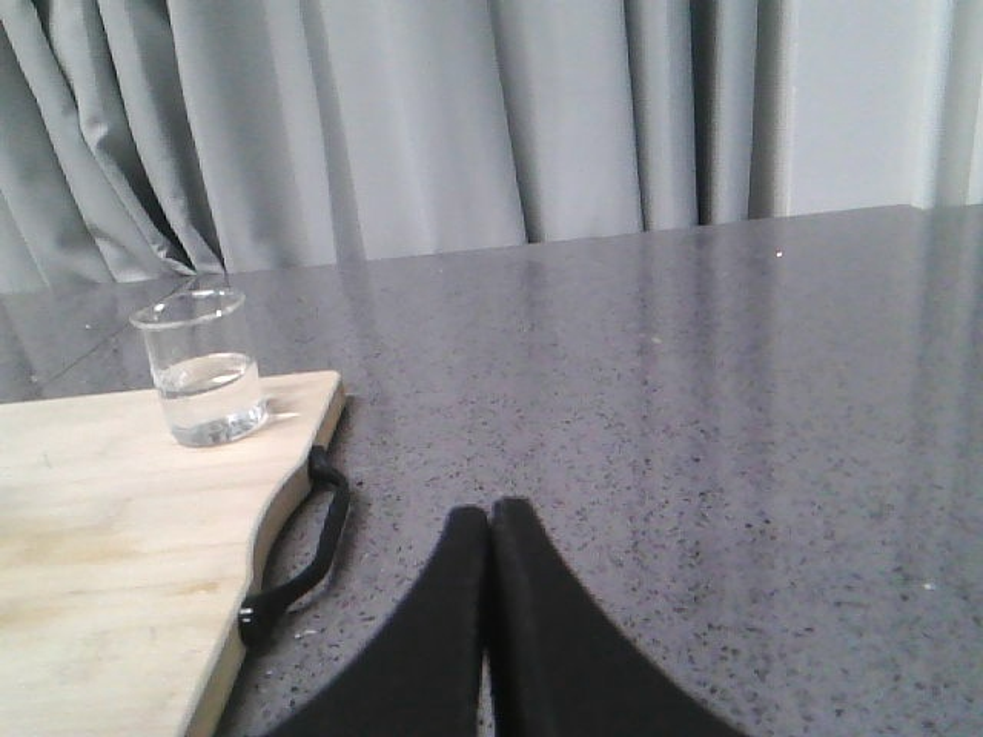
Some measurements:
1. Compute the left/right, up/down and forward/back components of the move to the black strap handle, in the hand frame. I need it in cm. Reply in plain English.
Getting the fingertips onto the black strap handle requires moving 7.4 cm left, 9.2 cm down and 10.3 cm forward.
